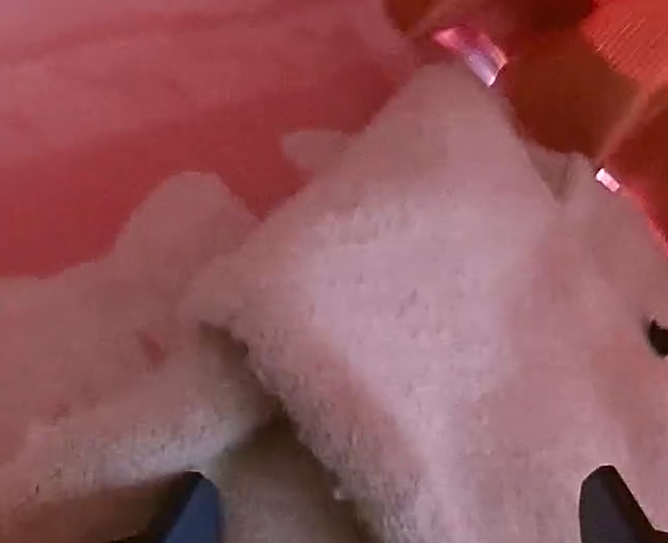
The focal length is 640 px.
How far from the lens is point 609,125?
11.80 inches

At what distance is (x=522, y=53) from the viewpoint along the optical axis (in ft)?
1.026

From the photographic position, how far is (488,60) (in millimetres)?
312

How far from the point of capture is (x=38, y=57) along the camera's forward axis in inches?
6.85

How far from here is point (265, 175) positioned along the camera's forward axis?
0.206 metres

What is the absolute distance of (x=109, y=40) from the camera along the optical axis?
7.72 inches

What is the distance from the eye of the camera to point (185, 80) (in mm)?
209

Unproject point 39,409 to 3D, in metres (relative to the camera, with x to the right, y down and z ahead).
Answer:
(-0.063, 0.028, 0.125)

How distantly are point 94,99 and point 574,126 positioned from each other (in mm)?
233

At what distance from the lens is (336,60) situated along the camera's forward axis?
0.269m

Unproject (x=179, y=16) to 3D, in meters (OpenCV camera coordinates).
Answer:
(-0.060, -0.097, 0.225)

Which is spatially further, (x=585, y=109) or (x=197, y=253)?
(x=585, y=109)

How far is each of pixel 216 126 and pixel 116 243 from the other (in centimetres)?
6.4

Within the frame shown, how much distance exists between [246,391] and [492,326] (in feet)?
0.237

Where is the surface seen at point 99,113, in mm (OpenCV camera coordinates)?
(-70, -48, 179)

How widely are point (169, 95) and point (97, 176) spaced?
0.155 ft

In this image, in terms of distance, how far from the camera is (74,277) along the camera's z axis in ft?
0.482

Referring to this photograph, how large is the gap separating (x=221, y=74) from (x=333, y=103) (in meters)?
0.049

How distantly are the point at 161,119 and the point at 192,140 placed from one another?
0.012m
